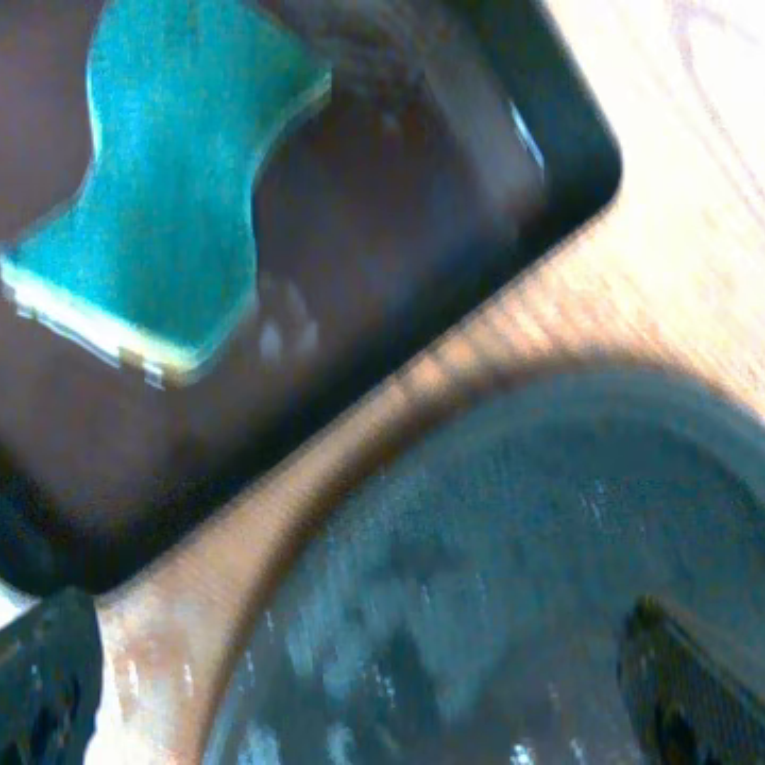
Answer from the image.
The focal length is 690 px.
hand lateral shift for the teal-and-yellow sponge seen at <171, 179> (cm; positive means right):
-6.0
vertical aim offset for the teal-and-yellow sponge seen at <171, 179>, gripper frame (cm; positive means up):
+3.4
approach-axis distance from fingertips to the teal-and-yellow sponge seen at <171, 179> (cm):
15.3
